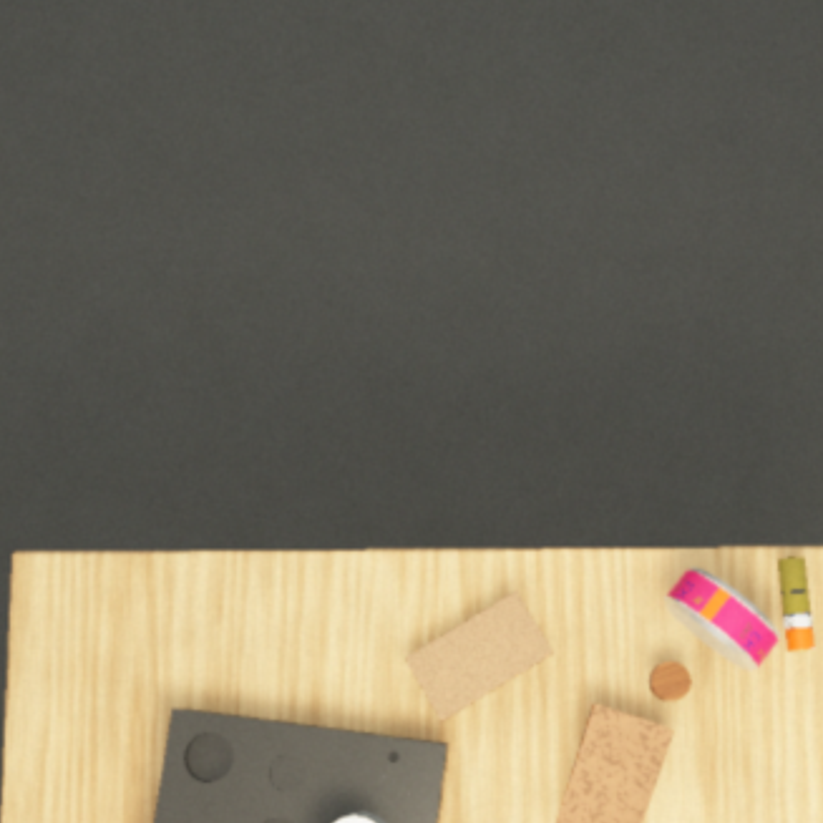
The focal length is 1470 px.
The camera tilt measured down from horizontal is 78°.
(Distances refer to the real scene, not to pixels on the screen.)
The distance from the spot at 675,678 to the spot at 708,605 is 8 centimetres.
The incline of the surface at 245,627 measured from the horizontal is 0°.
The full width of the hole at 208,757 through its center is 4 centimetres.
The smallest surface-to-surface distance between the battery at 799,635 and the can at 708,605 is 2 centimetres.
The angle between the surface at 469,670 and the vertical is 90°.
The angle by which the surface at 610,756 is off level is 22°.
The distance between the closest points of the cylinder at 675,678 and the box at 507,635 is 7 centimetres.
